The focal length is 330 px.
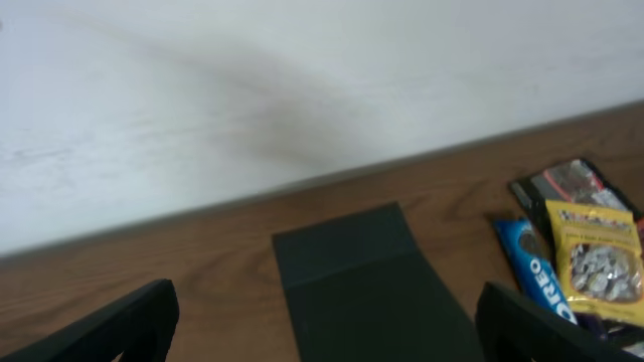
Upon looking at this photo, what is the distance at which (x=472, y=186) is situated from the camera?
1.762 ft

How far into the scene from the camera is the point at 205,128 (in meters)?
0.391

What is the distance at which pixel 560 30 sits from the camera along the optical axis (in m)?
0.434

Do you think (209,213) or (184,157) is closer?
(184,157)

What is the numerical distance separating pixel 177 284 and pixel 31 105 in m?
0.261

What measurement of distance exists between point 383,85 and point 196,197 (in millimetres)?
314

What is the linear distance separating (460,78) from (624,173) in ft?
1.232

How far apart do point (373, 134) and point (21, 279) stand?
20.57 inches

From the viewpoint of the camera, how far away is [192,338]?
0.405 m

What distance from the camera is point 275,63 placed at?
0.349 m

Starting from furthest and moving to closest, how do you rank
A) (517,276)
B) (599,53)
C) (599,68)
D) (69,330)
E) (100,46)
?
(599,68)
(599,53)
(517,276)
(100,46)
(69,330)

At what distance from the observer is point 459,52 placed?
0.413 metres

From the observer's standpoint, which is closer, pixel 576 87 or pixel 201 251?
pixel 201 251

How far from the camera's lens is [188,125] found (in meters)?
0.380

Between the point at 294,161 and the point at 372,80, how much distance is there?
0.539ft

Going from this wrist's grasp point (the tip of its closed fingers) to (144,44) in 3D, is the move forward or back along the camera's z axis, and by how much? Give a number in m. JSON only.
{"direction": "forward", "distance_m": 0.198}

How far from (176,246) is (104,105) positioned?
0.714 feet

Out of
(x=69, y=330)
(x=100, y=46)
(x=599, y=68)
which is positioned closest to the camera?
(x=69, y=330)

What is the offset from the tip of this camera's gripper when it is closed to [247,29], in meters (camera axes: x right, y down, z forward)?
(-0.073, -0.178, 0.215)

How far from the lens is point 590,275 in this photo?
1.414ft

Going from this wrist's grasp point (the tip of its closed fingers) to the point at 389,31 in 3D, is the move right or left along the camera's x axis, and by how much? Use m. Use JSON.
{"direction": "right", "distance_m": 0.073}

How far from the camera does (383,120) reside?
47.6 cm

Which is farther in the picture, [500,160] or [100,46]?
[500,160]

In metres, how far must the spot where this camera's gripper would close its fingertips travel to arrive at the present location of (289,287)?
0.365

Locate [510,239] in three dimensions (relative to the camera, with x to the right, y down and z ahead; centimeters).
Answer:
(26.1, 8.2, 45.4)

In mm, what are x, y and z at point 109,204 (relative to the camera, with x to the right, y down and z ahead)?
(-297, 32, 446)

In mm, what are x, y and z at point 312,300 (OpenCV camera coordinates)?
(-16, 153, 420)
